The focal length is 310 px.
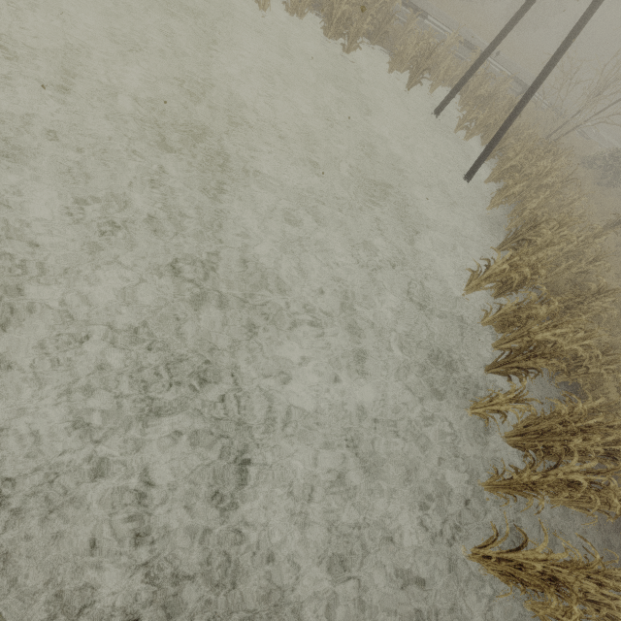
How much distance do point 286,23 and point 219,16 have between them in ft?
9.95

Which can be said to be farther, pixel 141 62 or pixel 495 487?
pixel 141 62

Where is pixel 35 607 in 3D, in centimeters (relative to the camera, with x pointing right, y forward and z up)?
(-260, 294, -282)

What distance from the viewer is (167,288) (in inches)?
194

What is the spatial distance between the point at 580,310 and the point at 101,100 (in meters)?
12.2

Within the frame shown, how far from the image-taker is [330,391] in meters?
5.27

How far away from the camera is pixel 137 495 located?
143 inches

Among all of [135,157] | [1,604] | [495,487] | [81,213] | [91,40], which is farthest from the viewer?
[91,40]

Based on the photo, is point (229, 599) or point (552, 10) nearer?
point (229, 599)

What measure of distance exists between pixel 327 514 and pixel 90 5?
39.0ft

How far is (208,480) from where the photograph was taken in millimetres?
3971

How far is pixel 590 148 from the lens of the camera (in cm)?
2217

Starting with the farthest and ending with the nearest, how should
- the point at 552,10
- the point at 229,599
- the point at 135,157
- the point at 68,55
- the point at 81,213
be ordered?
the point at 552,10, the point at 68,55, the point at 135,157, the point at 81,213, the point at 229,599

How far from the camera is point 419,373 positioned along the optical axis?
6301 mm

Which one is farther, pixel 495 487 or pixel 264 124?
pixel 264 124

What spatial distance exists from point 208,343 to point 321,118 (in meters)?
8.10

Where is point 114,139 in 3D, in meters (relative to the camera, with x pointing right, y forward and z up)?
(-3.72, 5.87, 3.24)

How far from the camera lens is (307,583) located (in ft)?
12.8

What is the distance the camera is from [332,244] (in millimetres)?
7016

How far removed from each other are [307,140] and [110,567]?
30.6ft

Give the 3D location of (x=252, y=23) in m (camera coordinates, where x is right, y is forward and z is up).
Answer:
(-1.93, 10.39, 9.60)

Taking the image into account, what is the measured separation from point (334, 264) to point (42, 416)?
17.3 ft

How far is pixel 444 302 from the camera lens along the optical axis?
7727mm
